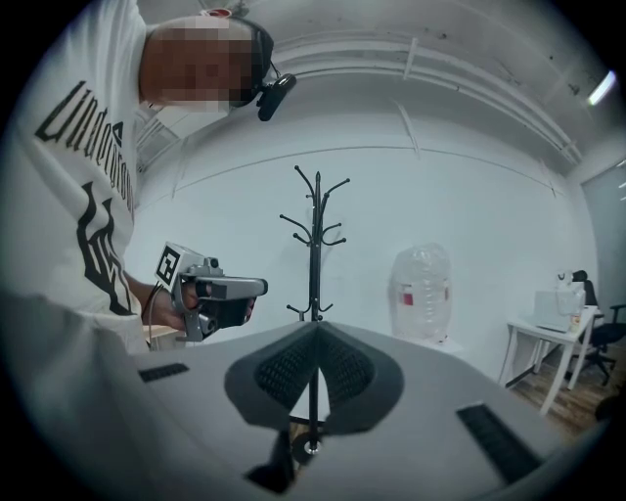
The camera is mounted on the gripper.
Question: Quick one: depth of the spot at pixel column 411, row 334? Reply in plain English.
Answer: I'd say 59.6 centimeters.

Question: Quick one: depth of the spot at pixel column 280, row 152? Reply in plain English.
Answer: I'd say 108.2 centimeters.

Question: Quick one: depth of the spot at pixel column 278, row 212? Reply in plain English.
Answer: I'd say 100.4 centimeters.

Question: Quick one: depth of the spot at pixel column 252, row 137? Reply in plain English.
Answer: I'd say 117.8 centimeters.

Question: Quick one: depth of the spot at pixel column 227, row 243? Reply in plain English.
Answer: I'd say 105.7 centimeters.

